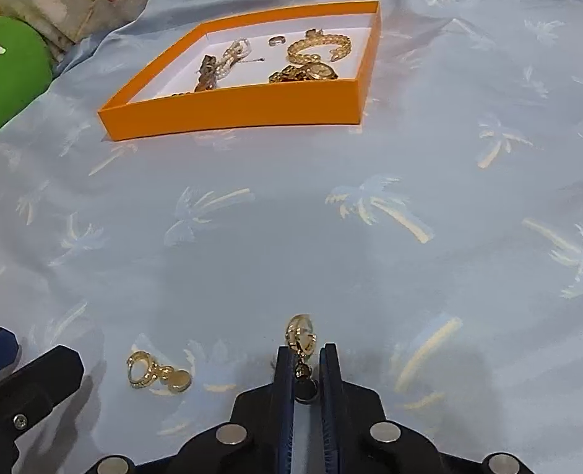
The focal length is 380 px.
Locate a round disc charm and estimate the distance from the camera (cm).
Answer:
(178, 380), 13.2 cm

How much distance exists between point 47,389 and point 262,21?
402mm

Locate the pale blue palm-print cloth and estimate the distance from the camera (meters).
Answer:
(522,233), 0.148 meters

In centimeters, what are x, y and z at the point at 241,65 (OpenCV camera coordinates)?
(-4.9, -16.4, 34.0)

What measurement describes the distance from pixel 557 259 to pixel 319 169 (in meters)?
0.128

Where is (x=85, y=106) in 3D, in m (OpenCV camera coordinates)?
(-0.228, -0.148, 0.363)

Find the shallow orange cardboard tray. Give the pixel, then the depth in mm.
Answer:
(237, 113), 245 mm

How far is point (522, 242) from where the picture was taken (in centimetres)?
14.5

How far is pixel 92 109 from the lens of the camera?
35.4 cm

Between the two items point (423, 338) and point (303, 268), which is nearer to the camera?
point (423, 338)

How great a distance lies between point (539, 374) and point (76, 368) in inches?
6.55

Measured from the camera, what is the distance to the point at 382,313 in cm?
13.7

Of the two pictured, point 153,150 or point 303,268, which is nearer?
point 303,268

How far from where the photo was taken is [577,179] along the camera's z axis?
0.165 m

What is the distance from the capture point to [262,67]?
327 millimetres

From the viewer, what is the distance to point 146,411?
125 mm

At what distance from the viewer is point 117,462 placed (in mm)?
64

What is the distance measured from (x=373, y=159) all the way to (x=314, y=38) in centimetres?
20.4

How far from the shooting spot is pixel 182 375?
133 millimetres

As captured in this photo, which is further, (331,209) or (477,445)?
(331,209)
